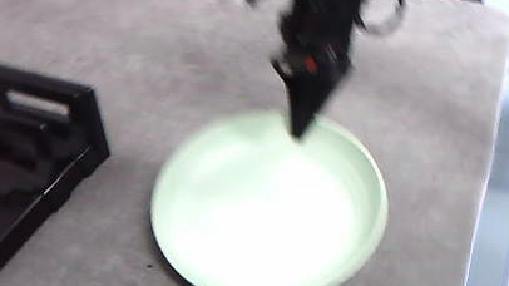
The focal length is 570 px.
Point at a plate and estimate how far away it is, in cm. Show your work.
Position in the image: (267, 217)
Edge pixels: (151, 208), (386, 208)
Apparent span = 386 - 151 = 235 px
Actual span ≈ 21.1 cm
Distance = focal length · actual span / apparent span = 570 · 21.1 / 235 = 51.2 cm
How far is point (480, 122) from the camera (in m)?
0.634
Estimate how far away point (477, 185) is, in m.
0.562
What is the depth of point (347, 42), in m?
0.480
